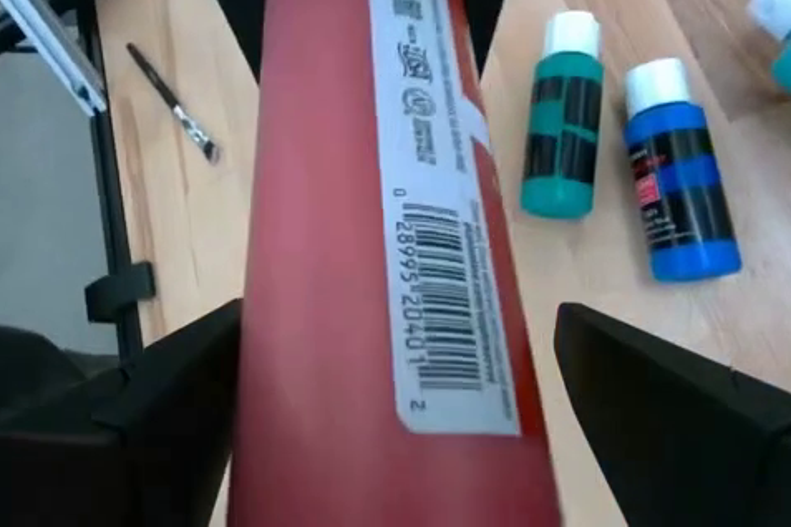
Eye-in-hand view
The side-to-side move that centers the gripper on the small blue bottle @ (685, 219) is 5.0 inches right.
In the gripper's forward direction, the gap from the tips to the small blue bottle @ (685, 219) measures 4.7 inches.
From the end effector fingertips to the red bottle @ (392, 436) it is 1.8 inches.
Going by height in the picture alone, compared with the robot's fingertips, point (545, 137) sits higher.
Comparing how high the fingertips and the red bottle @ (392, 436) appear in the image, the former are higher.
